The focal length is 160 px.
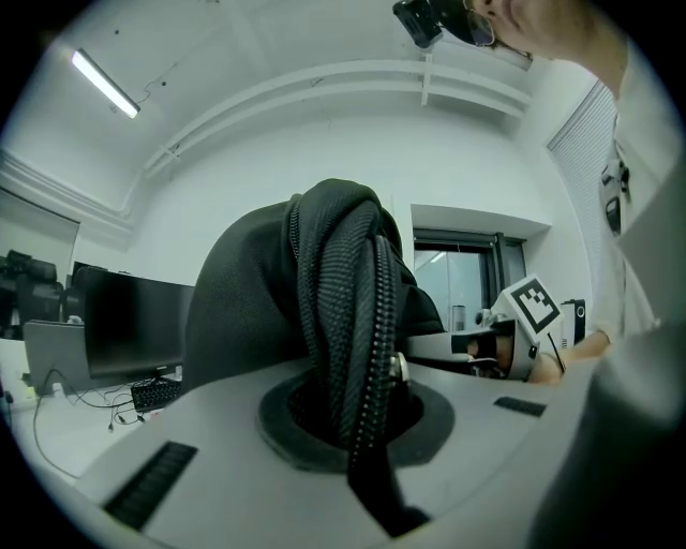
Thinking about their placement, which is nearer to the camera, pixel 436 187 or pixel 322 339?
pixel 322 339

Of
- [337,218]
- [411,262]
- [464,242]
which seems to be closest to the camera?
[337,218]

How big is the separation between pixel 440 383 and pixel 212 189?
199.9 cm

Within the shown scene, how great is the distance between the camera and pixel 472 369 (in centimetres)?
12.8

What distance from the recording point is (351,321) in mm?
71

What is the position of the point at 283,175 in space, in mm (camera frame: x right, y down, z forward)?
(-462, -741, 1074)

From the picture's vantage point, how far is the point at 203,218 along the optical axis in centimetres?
116.6

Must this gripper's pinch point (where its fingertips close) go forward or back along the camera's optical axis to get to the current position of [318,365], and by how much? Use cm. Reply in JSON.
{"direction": "back", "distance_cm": 3.8}

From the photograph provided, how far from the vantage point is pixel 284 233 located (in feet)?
0.33

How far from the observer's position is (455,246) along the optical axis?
1.03 m

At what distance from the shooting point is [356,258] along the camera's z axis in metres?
0.08

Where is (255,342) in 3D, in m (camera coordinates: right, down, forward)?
(-0.060, 0.047, 0.096)

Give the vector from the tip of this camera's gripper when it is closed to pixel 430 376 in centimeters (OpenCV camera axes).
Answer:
(3.7, 0.2, -3.9)

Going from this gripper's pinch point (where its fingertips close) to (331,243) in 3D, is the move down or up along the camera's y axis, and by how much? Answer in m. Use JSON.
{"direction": "up", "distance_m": 0.069}

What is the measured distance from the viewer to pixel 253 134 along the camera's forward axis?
1.33 m

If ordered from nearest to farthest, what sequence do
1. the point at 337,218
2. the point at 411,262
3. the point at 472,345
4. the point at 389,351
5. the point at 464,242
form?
the point at 389,351 → the point at 337,218 → the point at 472,345 → the point at 411,262 → the point at 464,242

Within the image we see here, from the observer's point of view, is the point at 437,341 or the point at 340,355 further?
the point at 437,341

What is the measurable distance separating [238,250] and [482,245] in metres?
1.41

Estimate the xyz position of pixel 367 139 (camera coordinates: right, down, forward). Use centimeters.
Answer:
(17.3, -102.6, 103.3)

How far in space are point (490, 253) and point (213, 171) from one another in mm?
2752

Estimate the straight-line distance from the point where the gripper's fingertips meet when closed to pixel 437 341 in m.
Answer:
0.10

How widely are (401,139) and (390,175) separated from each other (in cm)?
41.5

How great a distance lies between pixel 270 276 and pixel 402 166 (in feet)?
3.85

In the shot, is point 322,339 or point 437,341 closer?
point 322,339

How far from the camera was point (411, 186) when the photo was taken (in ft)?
2.91

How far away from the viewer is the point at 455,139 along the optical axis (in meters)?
0.94

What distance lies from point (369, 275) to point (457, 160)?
140.1 cm
